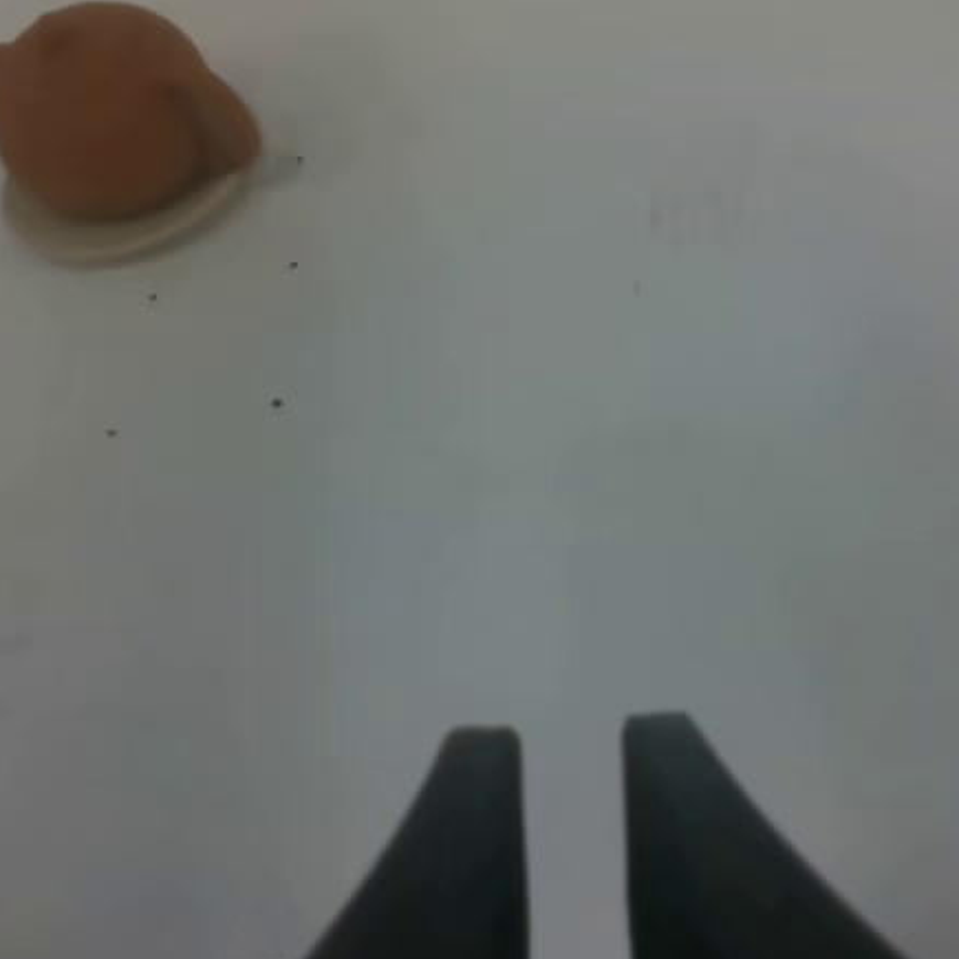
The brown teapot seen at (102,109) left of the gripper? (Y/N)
Y.
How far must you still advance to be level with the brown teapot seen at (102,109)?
Approx. 16.4 inches.
